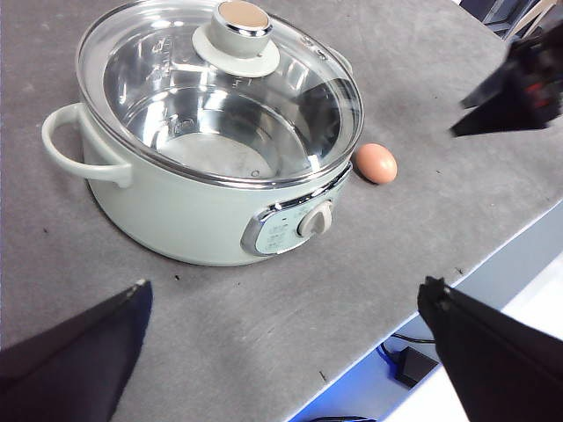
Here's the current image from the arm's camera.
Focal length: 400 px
Input: Seen from the wrist camera, if the gripper carried a box over to the egg at [376, 162], which way would the gripper move, left or right?
Output: Right.
Input: Which side of the pot at [177, 207] do I nudge, right or left, so it ends up farther from the middle of the image?
Output: Right.
